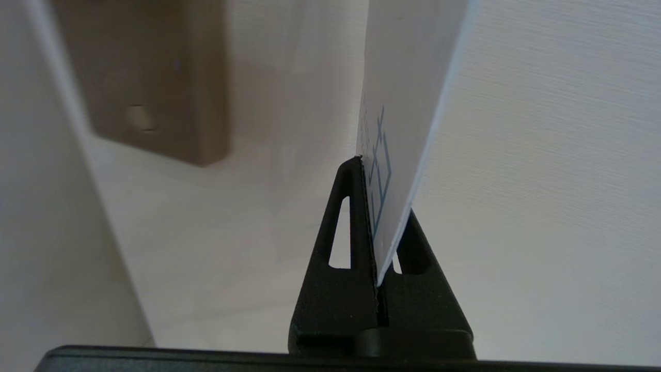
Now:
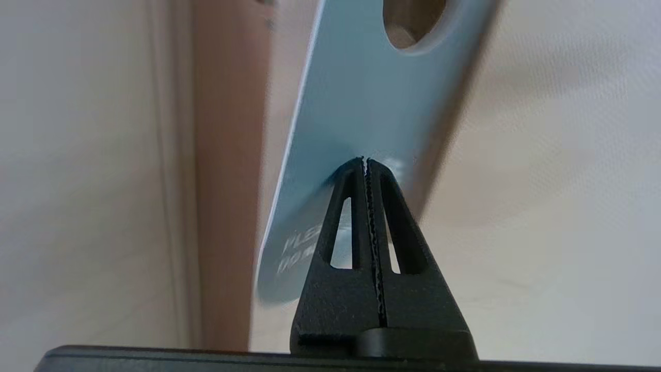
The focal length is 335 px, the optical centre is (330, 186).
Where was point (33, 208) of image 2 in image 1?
out of view
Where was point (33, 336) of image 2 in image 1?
out of view
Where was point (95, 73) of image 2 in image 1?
out of view
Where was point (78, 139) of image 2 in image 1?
out of view
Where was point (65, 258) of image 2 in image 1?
out of view
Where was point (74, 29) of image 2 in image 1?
out of view
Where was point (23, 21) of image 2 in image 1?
out of view
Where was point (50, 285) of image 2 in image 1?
out of view
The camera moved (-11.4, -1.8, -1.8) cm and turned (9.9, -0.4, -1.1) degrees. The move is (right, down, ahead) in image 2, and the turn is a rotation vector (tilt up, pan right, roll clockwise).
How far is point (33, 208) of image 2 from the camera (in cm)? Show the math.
Same point in image 1: out of view, so can't triangulate
Estimated depth: about 41.0 cm
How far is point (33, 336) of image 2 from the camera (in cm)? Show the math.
Same point in image 1: out of view, so can't triangulate
Estimated depth: about 46.8 cm
